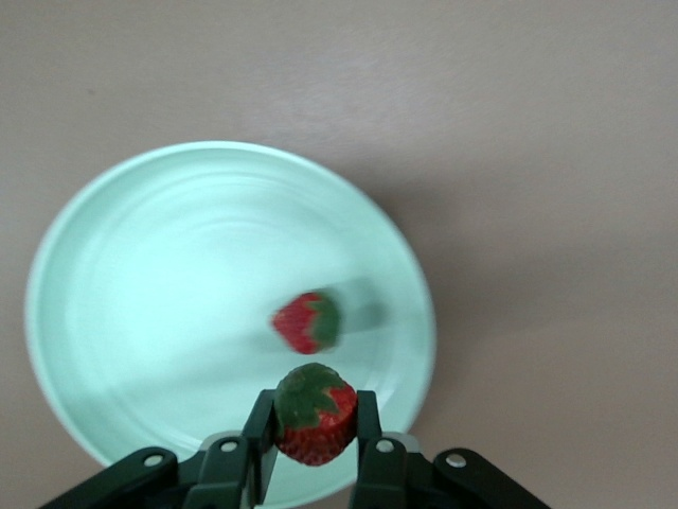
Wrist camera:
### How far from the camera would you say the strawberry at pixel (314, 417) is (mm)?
134 mm

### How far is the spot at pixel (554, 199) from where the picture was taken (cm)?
21.2 cm

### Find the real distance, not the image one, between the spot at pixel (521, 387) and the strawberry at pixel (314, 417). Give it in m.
0.155 m

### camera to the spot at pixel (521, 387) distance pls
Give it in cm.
23.7 cm

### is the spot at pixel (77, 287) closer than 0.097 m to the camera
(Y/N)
N

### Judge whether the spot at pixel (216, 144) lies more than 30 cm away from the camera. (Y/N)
N

